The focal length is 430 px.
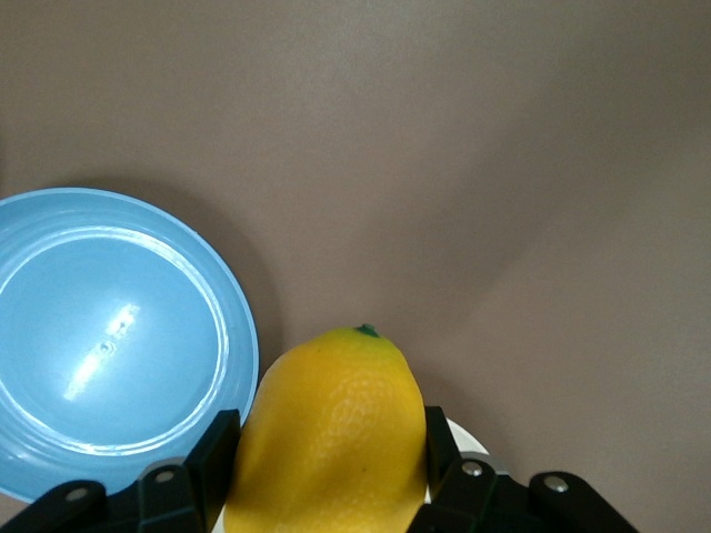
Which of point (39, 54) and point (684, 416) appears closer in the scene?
point (39, 54)

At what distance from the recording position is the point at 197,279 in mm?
245

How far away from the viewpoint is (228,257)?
257 mm

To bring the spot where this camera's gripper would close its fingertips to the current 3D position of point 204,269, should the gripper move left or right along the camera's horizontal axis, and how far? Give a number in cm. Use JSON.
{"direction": "left", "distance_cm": 7.4}

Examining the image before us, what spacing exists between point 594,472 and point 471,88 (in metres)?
0.273

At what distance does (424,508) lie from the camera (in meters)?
0.090

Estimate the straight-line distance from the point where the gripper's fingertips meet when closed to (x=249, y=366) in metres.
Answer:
0.096

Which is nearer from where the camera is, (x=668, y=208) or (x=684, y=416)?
(x=668, y=208)

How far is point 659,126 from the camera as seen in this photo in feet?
0.874

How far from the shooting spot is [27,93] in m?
0.235

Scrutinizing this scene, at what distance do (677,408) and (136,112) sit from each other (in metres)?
0.399

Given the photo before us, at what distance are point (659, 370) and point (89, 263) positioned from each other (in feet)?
1.209

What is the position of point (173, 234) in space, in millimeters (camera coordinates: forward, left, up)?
(234, 101, 18)

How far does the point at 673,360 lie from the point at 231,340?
11.55 inches

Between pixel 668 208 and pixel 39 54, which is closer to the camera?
pixel 39 54

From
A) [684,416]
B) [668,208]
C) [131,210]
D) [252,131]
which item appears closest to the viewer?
[131,210]

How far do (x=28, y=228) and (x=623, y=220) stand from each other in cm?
35.2

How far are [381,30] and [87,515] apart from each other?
0.256 m

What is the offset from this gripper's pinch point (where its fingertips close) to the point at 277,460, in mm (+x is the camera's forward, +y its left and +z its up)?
(-46, 12, 7)

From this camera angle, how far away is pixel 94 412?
10.17 inches

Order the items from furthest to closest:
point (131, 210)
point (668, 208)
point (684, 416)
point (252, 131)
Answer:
point (684, 416) > point (668, 208) > point (252, 131) > point (131, 210)

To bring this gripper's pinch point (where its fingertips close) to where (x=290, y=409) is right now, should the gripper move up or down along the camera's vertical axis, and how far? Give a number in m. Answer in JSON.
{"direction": "up", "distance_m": 0.019}

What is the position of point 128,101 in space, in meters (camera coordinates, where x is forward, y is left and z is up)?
(0.240, 0.130, 0.094)

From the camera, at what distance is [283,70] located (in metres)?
0.245

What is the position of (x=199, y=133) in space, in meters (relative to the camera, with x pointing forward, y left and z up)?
(0.246, 0.091, 0.077)

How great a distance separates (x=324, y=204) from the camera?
0.847 ft

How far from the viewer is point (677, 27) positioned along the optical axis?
26.0 centimetres
